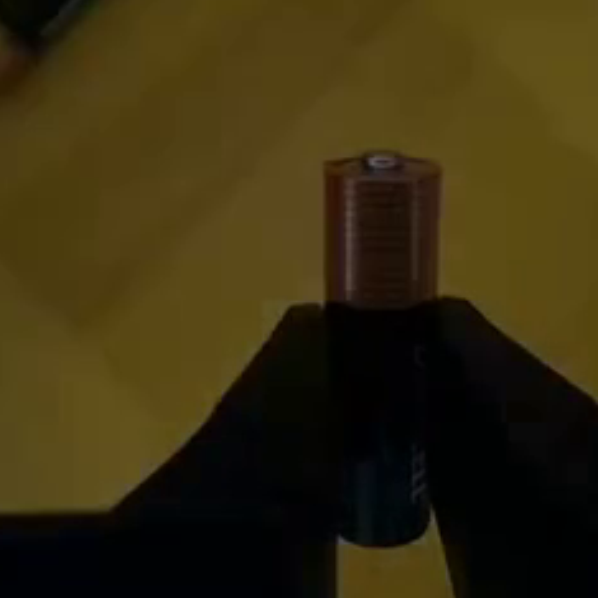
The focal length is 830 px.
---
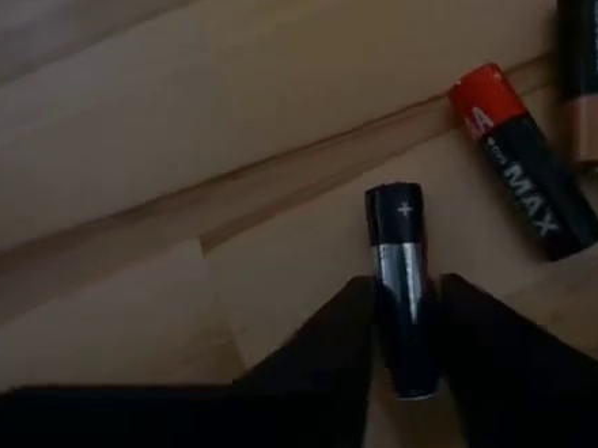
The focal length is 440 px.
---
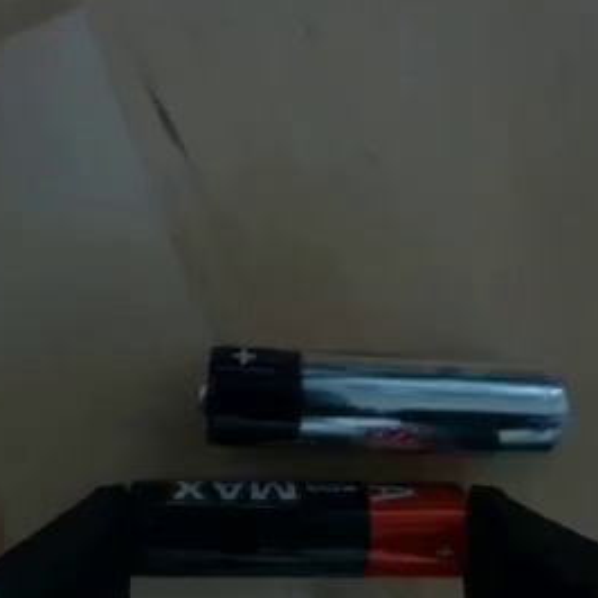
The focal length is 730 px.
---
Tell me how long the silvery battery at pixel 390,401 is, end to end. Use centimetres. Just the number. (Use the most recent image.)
5.0
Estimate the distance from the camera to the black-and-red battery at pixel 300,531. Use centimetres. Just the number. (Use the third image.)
10.1
